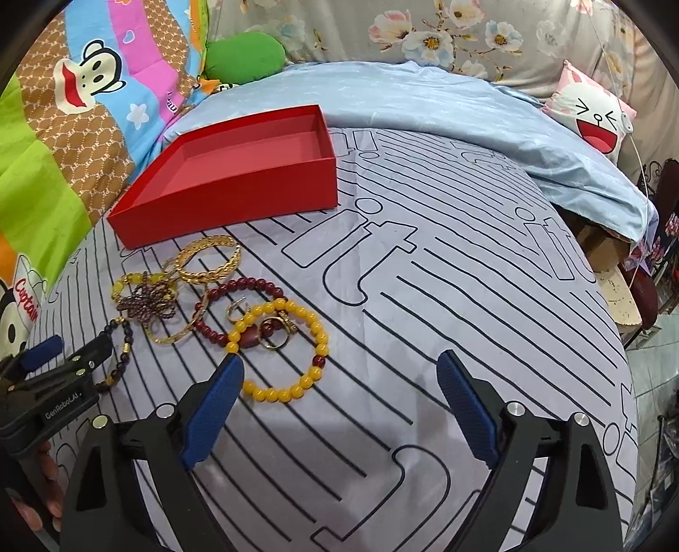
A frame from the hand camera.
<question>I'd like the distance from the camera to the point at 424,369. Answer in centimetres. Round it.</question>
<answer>Roughly 14 centimetres from the viewpoint.</answer>
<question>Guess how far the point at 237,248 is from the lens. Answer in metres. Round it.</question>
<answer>The point at 237,248 sits about 0.20 metres away.</answer>
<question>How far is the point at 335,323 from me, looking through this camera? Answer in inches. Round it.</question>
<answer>It's 6 inches away.</answer>
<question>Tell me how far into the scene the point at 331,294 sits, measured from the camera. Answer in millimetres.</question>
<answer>I'd estimate 176 millimetres.</answer>
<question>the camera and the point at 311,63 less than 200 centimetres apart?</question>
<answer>yes</answer>
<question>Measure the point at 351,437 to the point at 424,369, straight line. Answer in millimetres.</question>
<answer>Approximately 56 millimetres.</answer>
